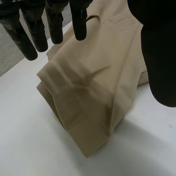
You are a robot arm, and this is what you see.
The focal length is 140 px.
Q: What depth would a depth sensor at the camera report for the point at <32, 149> in centimetres? Tell me briefly.
A: Depth: 23.2cm.
Q: Depth reading at the point at <12, 101> in centimetres? Tell me briefly.
A: Depth: 37.7cm.
Q: Range to the point at <41, 123> in centimetres? Tell me briefly.
A: It's about 27.1cm away.
Q: Does the point at <38, 96> fall at a range of less than 10cm from the camera?
A: no
